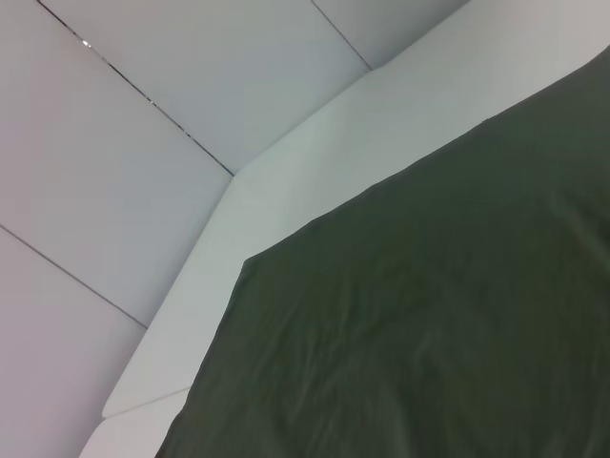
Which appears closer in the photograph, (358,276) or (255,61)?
(358,276)

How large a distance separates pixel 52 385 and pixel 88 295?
0.146 m

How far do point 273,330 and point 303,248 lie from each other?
0.123 metres

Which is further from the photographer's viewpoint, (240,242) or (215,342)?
(240,242)

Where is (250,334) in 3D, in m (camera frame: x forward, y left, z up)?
(0.647, 0.068, -0.116)

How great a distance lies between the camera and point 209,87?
104.3 centimetres

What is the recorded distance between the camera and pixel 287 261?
2.316 feet

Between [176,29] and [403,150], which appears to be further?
[176,29]

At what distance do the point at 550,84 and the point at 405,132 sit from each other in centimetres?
20.2

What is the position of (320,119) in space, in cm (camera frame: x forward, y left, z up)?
(100.0, -1.7, 19.3)

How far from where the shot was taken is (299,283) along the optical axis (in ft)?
2.097

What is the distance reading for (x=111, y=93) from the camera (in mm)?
1043

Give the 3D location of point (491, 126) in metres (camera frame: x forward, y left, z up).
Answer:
(0.556, -0.173, 0.100)

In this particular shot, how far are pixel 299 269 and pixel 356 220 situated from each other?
0.089m

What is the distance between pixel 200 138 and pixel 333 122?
1.049 ft

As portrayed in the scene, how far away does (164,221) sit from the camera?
1057 mm

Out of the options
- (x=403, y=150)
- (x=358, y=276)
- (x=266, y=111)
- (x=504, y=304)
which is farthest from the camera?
(x=266, y=111)

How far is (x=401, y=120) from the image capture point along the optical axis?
2.409 feet

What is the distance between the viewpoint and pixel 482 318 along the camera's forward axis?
0.390 meters

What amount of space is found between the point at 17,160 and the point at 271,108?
1.404 ft

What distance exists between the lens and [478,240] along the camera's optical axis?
1.477 ft

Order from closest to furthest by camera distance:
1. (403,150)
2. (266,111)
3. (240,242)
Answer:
(403,150) < (240,242) < (266,111)

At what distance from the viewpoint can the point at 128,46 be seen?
39.66 inches
